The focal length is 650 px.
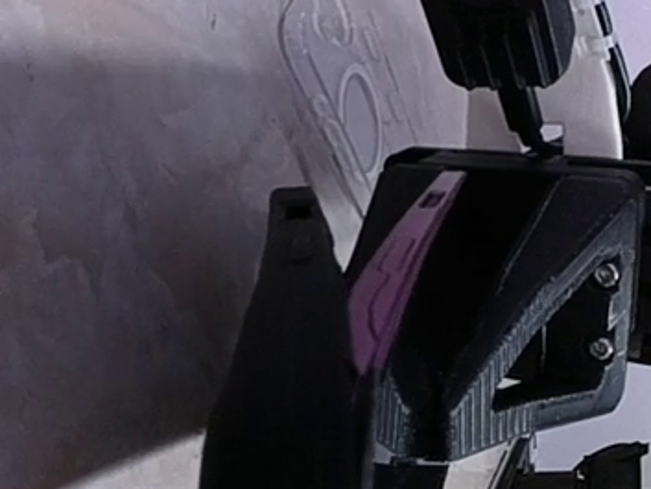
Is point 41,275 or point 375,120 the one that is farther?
point 375,120

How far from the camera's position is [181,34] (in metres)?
0.176

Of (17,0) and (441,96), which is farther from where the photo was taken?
(441,96)

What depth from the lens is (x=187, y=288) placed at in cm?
17.3

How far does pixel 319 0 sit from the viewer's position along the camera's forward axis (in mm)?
268

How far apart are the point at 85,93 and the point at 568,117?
0.439ft

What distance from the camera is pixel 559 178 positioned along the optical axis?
157 mm

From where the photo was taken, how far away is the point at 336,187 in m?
0.271

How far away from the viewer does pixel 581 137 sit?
18.5cm

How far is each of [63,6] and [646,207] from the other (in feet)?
0.523

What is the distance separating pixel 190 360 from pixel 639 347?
128 mm

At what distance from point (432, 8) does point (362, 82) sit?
14.7 centimetres

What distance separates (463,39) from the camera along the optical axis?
6.41 inches

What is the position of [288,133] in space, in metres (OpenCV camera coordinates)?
(-0.013, -0.040, 0.233)

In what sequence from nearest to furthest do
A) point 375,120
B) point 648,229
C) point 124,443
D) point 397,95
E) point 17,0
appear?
1. point 17,0
2. point 124,443
3. point 648,229
4. point 375,120
5. point 397,95

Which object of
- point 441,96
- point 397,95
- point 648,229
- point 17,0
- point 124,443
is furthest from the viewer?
point 441,96

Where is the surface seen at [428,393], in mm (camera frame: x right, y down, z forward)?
(20, 29, 123)

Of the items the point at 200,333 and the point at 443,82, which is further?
the point at 443,82

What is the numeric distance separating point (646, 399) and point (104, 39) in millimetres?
764

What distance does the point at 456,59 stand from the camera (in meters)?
0.169

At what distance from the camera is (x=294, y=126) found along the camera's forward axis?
23.8 centimetres

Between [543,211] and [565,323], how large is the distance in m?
0.034

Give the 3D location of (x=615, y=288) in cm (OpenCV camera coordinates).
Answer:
(7.3, 1.2, 15.3)
